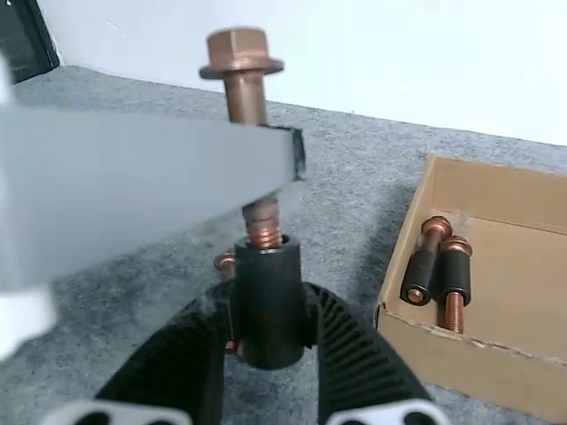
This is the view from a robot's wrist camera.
**Roughly how far is the bolt located at (244, 74) from the black sleeve located at (267, 302) in the actual scene? No need to be exact. Tell me briefly.**
Close to 2 in.

**Is the black sleeve located at (267, 302) or the spot at (489, 276) the nearer one? Answer in a sentence.**
The black sleeve located at (267, 302) is closer.

**I'd like to know how much farther the spot at (305, 189) is than the spot at (221, 302) from where the camera is. No need to be exact. Answer in a sentence.**
I'd say 10 in.

